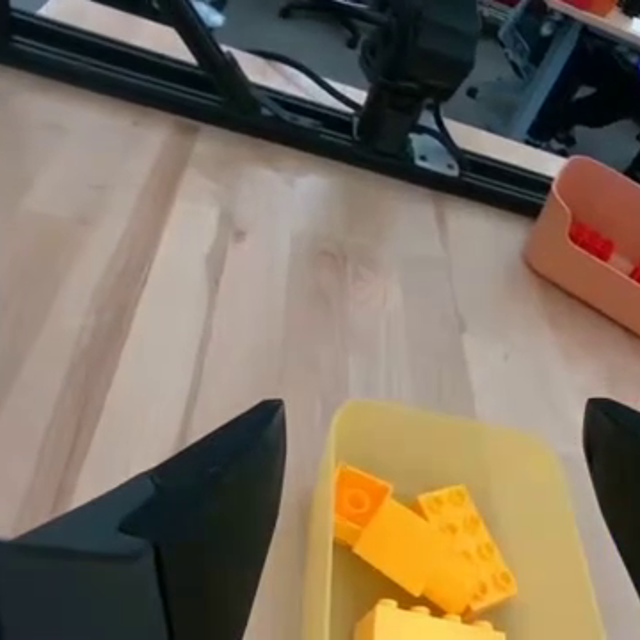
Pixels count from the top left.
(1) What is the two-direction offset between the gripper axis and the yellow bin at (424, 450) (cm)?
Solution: Move the gripper 1.4 centimeters right and 11.6 centimeters down.
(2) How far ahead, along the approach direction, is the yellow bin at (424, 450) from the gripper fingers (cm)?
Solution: Estimated 16.8 centimeters.
